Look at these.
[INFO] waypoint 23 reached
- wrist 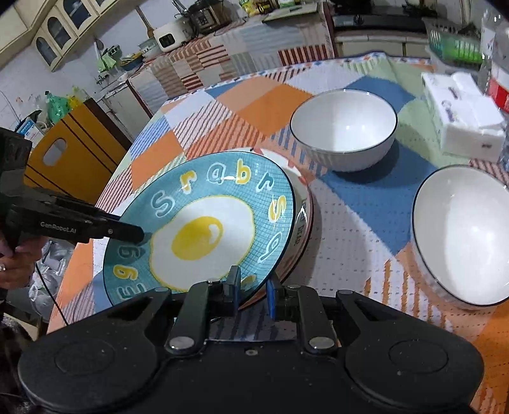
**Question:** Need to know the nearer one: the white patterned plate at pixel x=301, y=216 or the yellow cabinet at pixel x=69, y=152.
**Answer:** white patterned plate

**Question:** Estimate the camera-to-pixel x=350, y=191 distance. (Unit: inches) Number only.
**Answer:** 9.3

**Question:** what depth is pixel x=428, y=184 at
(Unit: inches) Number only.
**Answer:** 5.8

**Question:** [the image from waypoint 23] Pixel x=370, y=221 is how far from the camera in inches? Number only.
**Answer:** 8.3

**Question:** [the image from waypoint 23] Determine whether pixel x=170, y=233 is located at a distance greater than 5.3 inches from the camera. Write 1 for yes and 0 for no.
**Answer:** 1

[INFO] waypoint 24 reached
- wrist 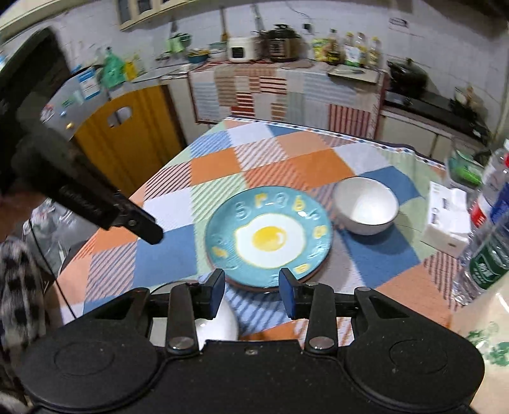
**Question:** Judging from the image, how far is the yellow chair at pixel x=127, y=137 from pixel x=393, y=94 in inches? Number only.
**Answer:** 51.1

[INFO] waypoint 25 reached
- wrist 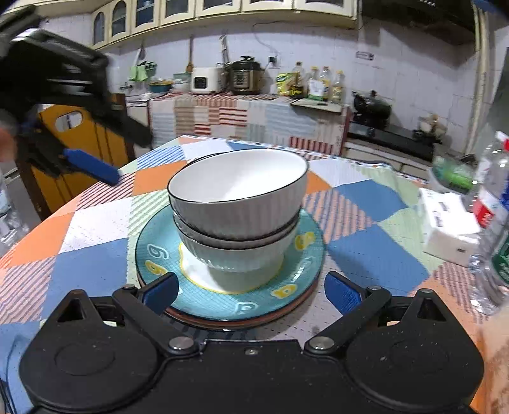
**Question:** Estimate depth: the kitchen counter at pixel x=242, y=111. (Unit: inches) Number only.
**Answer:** 49.7

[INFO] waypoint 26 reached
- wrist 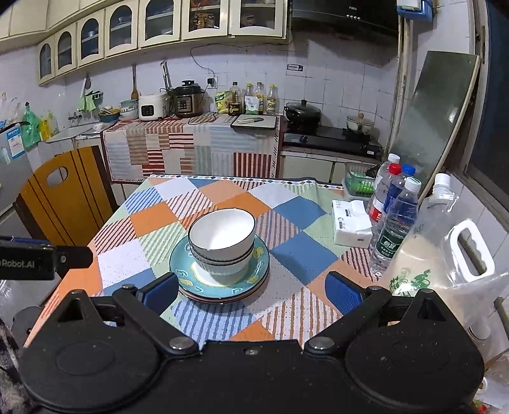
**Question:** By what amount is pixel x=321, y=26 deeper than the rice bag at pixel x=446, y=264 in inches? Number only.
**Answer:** 37.7

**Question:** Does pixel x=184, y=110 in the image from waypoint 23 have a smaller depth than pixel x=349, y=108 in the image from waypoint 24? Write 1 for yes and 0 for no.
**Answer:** 1

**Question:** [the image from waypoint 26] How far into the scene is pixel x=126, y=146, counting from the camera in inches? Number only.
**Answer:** 59.1

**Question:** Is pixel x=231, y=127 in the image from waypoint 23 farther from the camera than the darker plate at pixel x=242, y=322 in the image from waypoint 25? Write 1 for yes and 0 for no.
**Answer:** 1

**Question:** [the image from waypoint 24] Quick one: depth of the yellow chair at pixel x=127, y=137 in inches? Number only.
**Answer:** 26.0

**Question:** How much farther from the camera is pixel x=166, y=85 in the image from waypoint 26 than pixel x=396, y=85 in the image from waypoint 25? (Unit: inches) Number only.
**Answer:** 17.5

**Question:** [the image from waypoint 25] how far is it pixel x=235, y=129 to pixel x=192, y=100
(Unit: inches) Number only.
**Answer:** 13.8

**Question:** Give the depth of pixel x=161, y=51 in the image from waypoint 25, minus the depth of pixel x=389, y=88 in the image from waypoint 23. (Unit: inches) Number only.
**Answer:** 49.6

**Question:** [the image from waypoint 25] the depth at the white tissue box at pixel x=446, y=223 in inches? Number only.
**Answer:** 10.1

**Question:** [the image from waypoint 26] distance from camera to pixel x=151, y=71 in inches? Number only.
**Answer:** 60.0

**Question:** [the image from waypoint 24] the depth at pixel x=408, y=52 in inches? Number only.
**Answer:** 37.1

